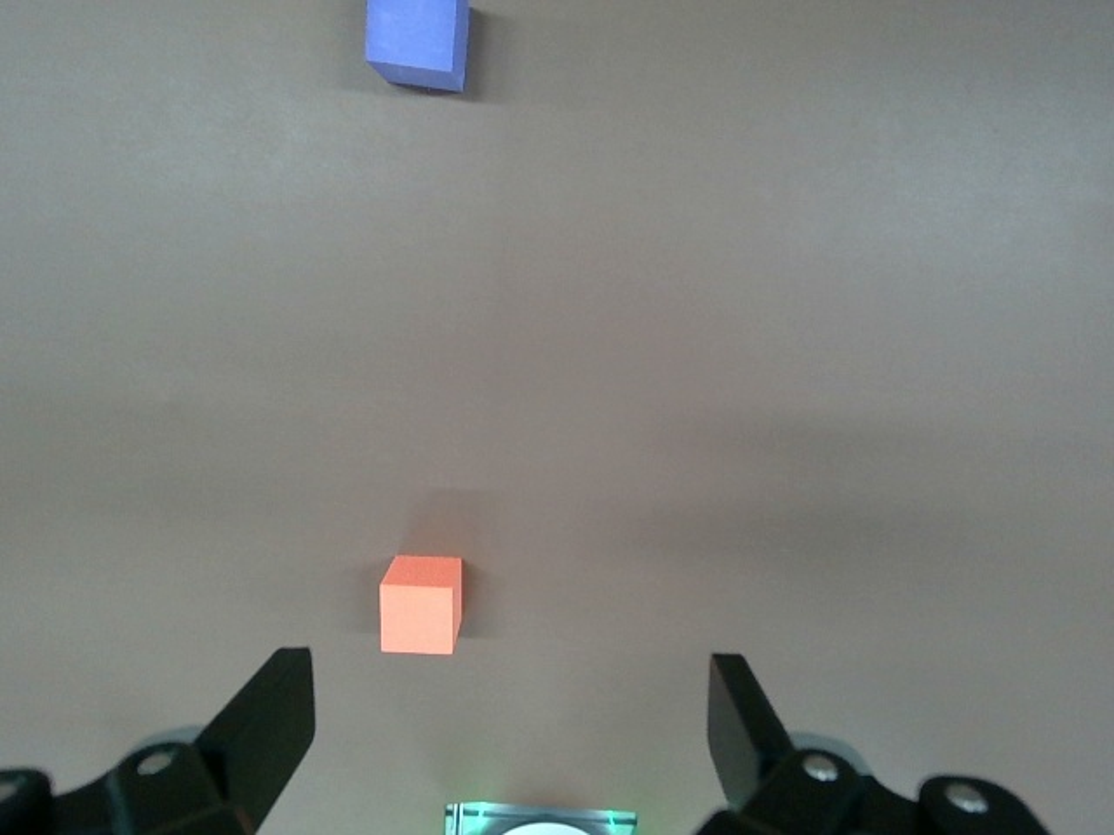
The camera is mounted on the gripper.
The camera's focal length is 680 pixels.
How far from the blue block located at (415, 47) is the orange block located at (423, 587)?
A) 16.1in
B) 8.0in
A) 16.1in
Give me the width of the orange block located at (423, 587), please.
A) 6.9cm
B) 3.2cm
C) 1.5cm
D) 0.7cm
A) 6.9cm
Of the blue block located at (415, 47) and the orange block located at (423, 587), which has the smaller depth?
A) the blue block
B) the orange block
A) the blue block
